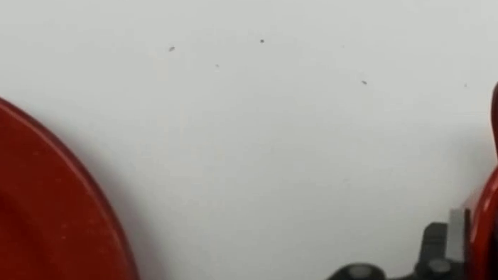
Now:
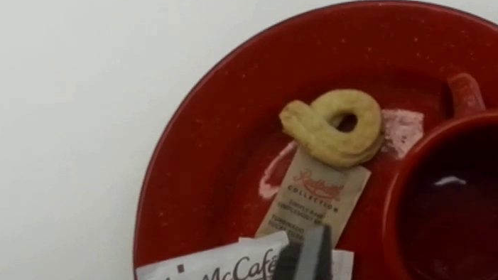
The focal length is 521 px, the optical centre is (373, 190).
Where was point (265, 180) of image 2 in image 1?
out of view
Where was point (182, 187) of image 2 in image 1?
out of view
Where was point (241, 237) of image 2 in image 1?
out of view
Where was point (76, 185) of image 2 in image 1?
out of view
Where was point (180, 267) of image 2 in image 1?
out of view
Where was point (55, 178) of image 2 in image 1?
out of view
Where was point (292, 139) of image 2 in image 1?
out of view
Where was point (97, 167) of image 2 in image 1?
out of view
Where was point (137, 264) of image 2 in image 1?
out of view
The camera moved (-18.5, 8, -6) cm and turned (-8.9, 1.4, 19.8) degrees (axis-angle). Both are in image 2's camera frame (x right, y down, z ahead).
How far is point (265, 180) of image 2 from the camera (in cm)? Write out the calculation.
Same point in image 1: out of view, so can't triangulate
Depth by eye ≈ 28.9 cm
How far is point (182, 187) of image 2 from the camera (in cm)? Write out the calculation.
Same point in image 1: out of view, so can't triangulate
Depth by eye ≈ 28.2 cm
